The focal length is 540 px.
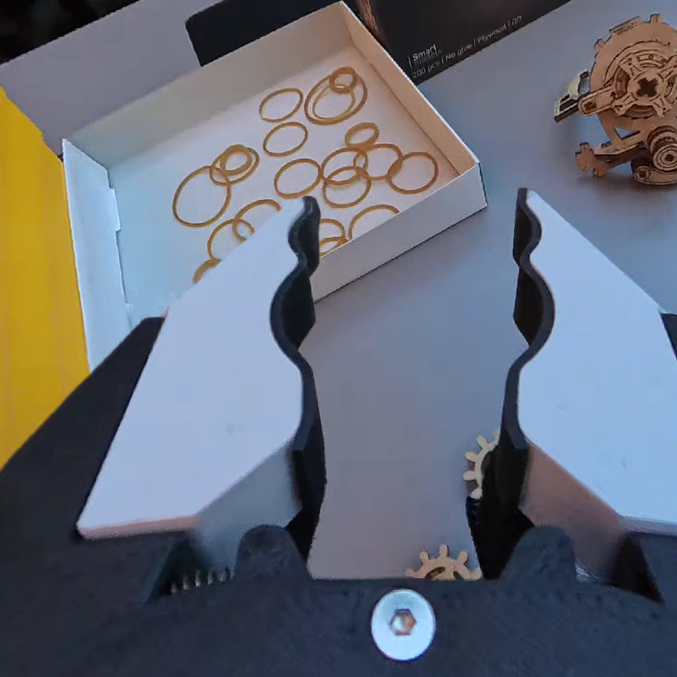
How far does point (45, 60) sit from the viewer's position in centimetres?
44.7

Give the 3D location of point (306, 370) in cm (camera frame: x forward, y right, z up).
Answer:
(8.7, -0.4, -0.4)

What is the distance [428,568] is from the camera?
0.639 ft

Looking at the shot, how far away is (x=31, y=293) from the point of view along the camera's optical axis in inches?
8.99

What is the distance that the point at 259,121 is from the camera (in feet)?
1.08

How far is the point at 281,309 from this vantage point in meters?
0.10

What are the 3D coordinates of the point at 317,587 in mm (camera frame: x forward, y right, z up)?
(59, -1, -23)

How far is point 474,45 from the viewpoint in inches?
11.46

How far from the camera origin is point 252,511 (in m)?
0.07

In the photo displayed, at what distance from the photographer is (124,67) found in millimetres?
408

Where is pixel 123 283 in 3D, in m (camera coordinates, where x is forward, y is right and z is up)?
(0.306, -0.109, 0.034)

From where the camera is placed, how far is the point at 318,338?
25.3 cm
